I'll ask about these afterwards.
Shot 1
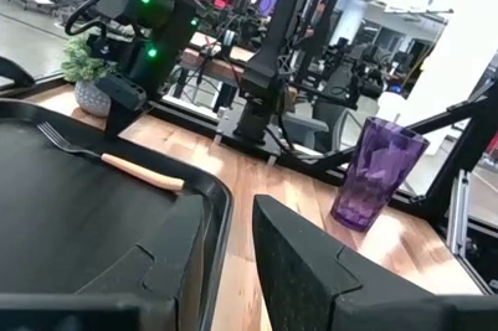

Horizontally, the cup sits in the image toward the right.
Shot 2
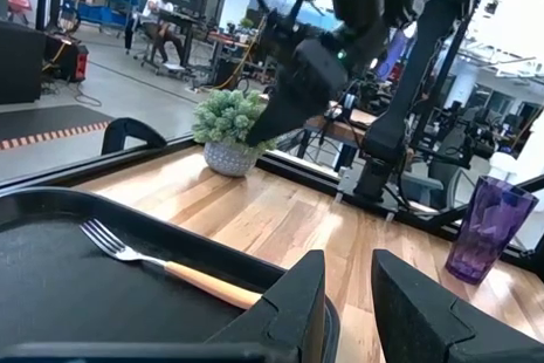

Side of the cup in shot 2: right.
